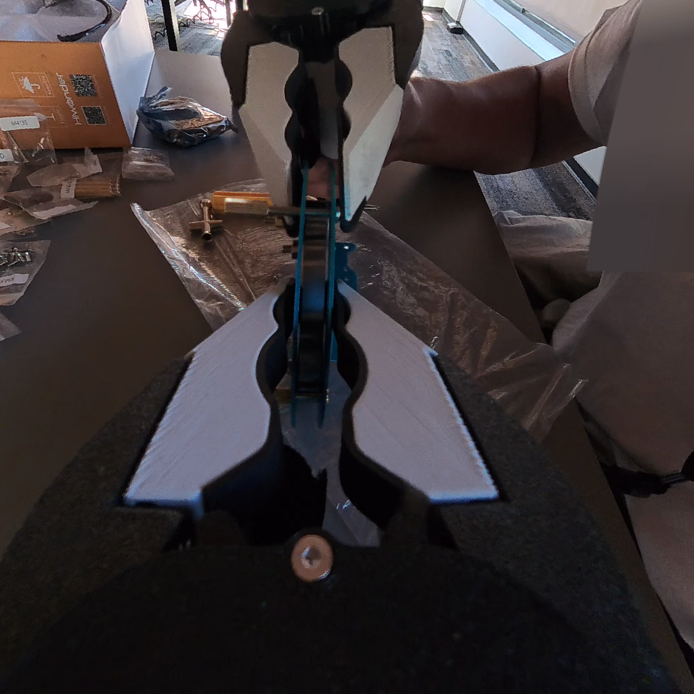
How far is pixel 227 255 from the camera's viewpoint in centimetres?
26.8

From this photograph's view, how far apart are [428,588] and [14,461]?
202 millimetres

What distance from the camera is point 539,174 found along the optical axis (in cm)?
208.8

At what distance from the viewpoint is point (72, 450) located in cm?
17.3

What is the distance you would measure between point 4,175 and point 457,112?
1.328 feet

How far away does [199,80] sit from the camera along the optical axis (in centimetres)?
47.1

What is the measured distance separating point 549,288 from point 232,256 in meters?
0.40

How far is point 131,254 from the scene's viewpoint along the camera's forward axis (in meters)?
0.26

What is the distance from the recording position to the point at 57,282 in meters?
0.23

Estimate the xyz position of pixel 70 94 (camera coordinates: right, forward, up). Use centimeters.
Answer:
(-24.2, 28.9, 22.3)

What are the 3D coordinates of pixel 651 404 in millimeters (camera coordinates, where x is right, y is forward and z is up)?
(213, 284, -38)

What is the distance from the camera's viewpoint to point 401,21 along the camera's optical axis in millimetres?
156

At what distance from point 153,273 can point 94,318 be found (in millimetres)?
49

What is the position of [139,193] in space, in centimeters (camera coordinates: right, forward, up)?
(-18.1, 29.8, 13.5)

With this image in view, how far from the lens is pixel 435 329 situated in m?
0.26

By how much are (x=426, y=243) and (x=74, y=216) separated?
0.940 ft

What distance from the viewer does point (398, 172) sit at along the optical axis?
0.38 metres

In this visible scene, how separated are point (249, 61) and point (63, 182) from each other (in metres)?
0.24
